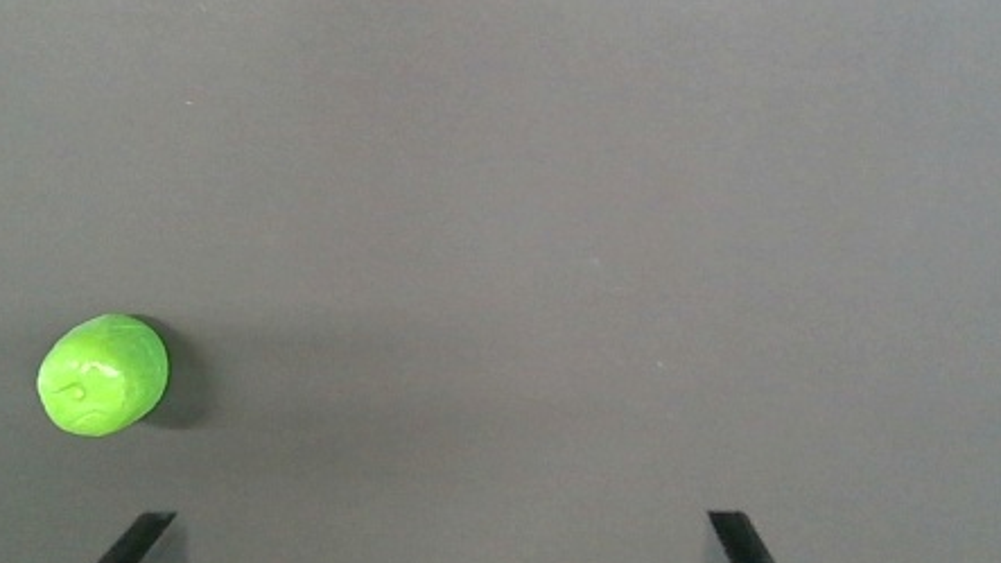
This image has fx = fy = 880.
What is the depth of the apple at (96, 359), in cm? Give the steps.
Physical size ≈ 7.5 cm
Endpoints: (79, 324), (129, 426)
Size in the image = √((129 − 79)² + (426 − 324)²) = 114 px
Distance from the camera = focal length × physical size ÷ size in the image = 880 × 7.5 ÷ 114 = 57.9 cm
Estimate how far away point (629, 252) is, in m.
0.597
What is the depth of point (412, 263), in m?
0.601
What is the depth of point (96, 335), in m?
0.570
